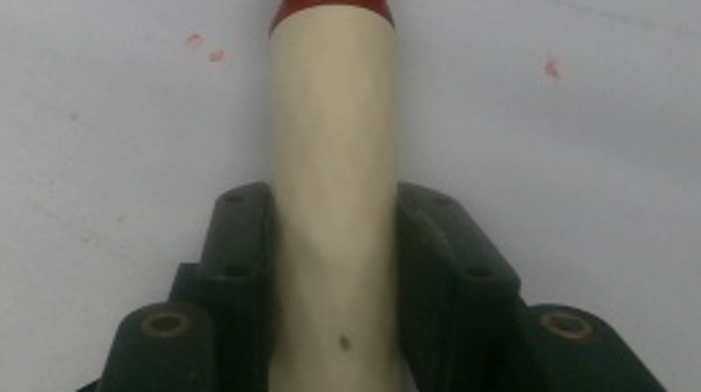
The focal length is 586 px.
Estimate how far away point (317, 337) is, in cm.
8.3
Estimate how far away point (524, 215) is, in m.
0.115
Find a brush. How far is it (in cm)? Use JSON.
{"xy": [334, 229], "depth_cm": 8.7}
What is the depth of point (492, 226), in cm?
11.5
